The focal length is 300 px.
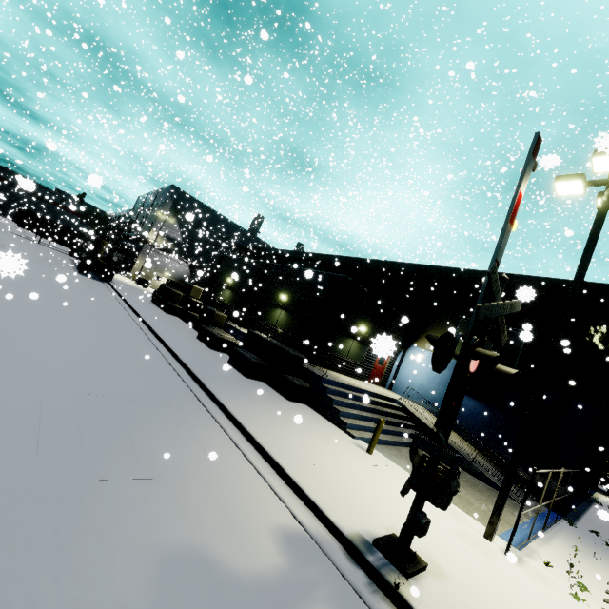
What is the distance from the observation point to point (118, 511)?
13.2ft

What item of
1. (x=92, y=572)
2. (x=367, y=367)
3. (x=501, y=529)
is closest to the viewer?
(x=92, y=572)

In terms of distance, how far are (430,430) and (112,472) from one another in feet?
48.2

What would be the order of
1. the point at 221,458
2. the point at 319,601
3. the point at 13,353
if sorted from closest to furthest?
1. the point at 319,601
2. the point at 221,458
3. the point at 13,353

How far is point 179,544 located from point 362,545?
2.87m

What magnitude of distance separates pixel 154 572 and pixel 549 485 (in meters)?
17.5

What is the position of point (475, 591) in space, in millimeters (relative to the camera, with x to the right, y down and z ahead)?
(2853, 4792, 5086)

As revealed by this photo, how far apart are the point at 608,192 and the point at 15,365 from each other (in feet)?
49.3

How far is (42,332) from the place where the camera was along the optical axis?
9.28 meters

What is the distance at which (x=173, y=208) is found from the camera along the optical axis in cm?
4503

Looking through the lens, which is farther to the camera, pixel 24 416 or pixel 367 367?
pixel 367 367

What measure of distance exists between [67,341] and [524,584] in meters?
12.9

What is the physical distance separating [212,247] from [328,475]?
4719 cm

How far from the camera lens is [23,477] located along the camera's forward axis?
3.93m

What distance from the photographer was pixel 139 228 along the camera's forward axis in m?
12.5

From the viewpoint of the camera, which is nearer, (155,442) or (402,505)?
(155,442)

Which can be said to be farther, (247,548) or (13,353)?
(13,353)

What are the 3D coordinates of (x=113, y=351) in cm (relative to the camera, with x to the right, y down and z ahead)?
(-646, 159, 1030)

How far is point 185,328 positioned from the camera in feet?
64.9

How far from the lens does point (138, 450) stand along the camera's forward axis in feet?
18.0

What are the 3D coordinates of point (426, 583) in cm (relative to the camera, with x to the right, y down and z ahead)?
(191, 436, 475)

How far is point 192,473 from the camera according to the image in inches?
217

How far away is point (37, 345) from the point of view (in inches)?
321
